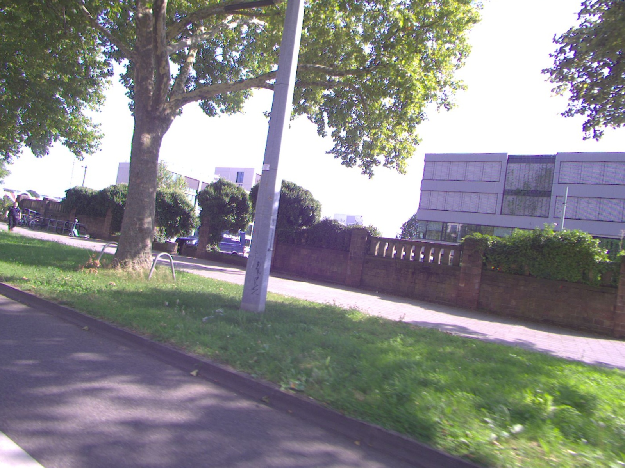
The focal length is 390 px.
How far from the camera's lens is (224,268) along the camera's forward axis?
659 inches

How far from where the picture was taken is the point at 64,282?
25.6 feet

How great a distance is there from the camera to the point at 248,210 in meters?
21.9

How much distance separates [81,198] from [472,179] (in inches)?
1625

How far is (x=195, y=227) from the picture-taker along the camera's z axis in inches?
1017

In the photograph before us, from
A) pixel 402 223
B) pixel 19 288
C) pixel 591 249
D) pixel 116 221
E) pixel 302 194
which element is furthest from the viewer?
pixel 402 223

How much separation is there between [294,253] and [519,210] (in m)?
36.4

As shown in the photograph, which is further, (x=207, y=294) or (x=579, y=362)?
(x=207, y=294)

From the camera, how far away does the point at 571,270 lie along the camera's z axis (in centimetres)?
1250

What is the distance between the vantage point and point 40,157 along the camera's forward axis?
22.9 m

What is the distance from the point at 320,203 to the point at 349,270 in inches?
167

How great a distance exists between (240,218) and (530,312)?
15029mm

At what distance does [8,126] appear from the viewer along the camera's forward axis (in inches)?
901

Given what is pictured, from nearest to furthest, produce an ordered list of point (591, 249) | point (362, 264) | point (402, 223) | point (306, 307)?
point (306, 307), point (591, 249), point (362, 264), point (402, 223)

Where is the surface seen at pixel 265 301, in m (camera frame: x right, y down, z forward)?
(-0.99, 1.39, 8.20)

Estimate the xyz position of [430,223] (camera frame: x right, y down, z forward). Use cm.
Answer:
(1523, -133, 4955)

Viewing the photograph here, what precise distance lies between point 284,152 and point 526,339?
283 inches

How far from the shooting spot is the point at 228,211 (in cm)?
2151

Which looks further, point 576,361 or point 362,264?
point 362,264

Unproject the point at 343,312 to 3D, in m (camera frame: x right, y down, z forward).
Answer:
(0.70, 1.69, 8.54)

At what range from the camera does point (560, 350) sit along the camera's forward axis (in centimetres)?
829

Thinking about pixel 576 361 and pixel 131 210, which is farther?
pixel 131 210

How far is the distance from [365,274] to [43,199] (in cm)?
2895
